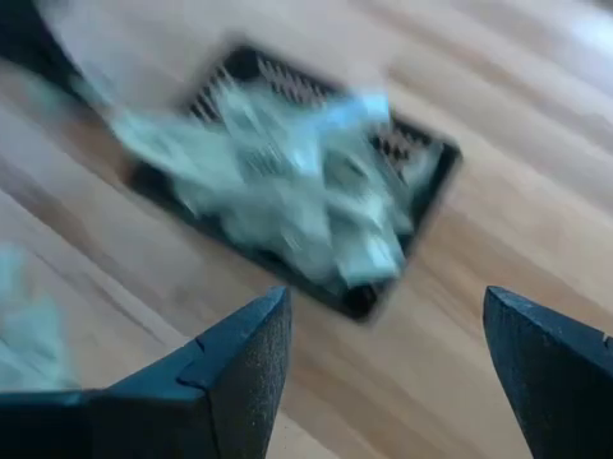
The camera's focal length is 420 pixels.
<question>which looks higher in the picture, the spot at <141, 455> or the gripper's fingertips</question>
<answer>The gripper's fingertips.</answer>
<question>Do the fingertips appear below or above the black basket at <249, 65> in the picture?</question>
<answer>Below.</answer>
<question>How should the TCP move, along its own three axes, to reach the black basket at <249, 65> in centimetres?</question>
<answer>7.7 cm to the left, 6.1 cm up, 18.0 cm forward.</answer>
